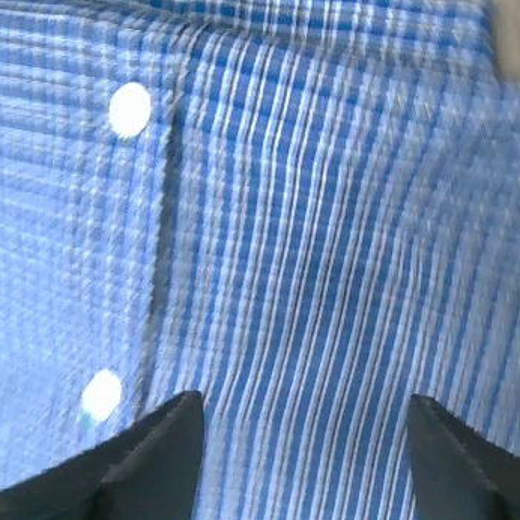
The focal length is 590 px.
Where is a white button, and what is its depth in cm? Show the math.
Position in the image: (102, 393)
Edges: (87, 384), (116, 406)
Size in pixels = sqrt((116 - 87)^2 + (406 - 384)^2) = 36 px
Physical size: about 1.2 cm
Depth = focal length * physical size / size in pixels = 590 * 1.2 / 36 = 19.7 cm
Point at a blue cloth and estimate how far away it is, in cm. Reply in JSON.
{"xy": [346, 223], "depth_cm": 16.7}
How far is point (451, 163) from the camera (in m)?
0.163
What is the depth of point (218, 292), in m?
0.177
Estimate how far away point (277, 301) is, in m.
0.175
